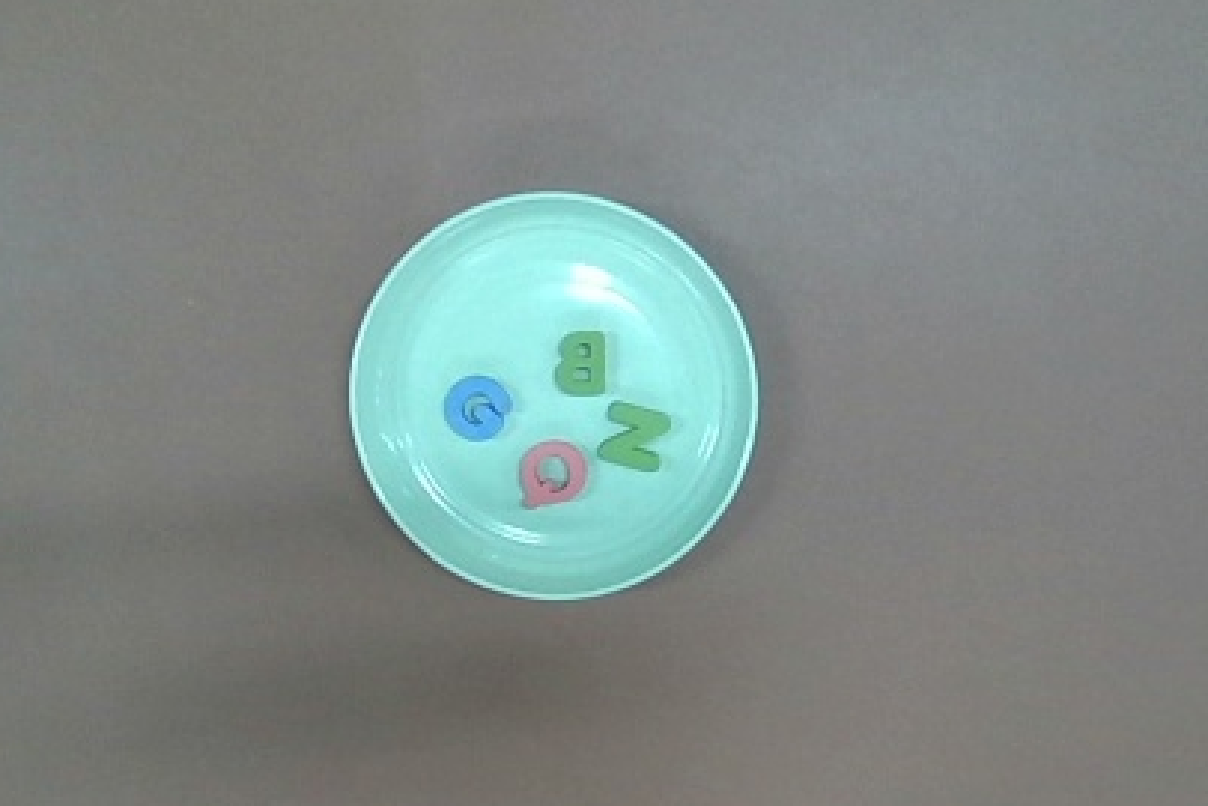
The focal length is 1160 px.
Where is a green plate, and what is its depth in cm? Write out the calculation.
Pixel: (633, 282)
Edge pixels: (408, 250), (699, 542)
Apparent span = √((699 − 408)² + (542 − 250)²) = 412 px
Actual span ≈ 19.9 cm
Distance from the camera = focal length × actual span ÷ apparent span = 1160 × 19.9 ÷ 412 = 56.0 cm
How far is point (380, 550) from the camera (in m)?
0.601
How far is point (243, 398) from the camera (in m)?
0.587
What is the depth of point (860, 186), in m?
0.567
